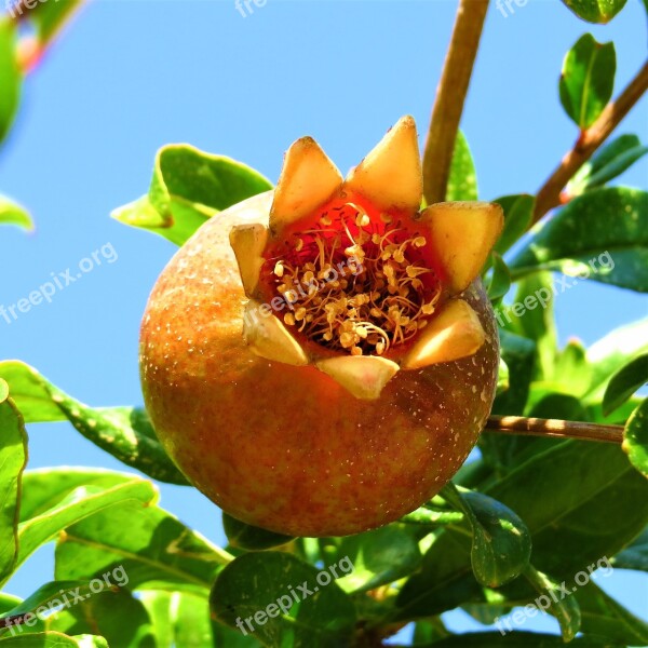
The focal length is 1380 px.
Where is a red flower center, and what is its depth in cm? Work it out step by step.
Position in the image: (354, 279)
Edges: (266, 255), (439, 298)
Apparent span = √((439 - 266)² + (298 - 255)²) = 178 px
Physical span ≈ 3.2 cm
Depth = focal length × physical span / apparent span = 1380 × 3.2 / 178 = 24.8 cm
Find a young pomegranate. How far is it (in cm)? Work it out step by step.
Position in the image: (325, 343)
Edges: (234, 515), (413, 120)
Apparent span = √((413 - 234)² + (515 - 120)²) = 434 px
Physical span ≈ 7.2 cm
Depth = focal length × physical span / apparent span = 1380 × 7.2 / 434 = 22.9 cm
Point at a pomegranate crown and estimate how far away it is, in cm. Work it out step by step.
Position in the image: (362, 266)
Edges: (243, 283), (491, 246)
Apparent span = √((491 - 243)² + (283 - 246)²) = 251 px
Physical span ≈ 4.4 cm
Depth = focal length × physical span / apparent span = 1380 × 4.4 / 251 = 24.2 cm
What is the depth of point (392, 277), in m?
0.25
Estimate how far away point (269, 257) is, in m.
0.24
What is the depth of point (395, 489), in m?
0.22
